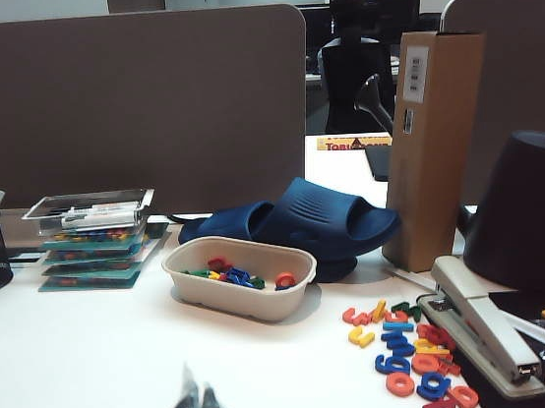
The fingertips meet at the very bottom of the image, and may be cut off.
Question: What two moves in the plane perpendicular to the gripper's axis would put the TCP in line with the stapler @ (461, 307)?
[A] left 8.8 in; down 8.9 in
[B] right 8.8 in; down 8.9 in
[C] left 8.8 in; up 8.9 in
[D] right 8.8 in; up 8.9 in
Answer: B

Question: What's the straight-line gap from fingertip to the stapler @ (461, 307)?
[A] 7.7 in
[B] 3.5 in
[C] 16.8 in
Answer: C

